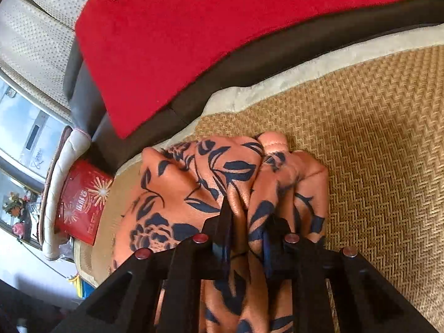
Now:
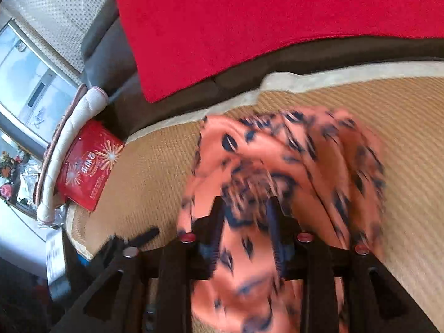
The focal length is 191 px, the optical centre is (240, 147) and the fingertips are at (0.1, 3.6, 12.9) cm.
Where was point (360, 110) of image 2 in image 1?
[301, 120]
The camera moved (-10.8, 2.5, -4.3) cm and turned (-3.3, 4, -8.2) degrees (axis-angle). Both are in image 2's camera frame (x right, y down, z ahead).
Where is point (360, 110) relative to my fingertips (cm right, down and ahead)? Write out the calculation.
In image 1: (301, 120)
Lens distortion: too large to triangulate
Depth by eye ≈ 22.1 cm
Right of the camera ≈ 16.5 cm
Down from the camera ≈ -5.2 cm
Offset = (right, down, depth) − fingertips = (16.5, -5.2, 22.1) − (0.1, 3.6, 12.9) = (16.4, -8.8, 9.2) cm
Between the fingers? no
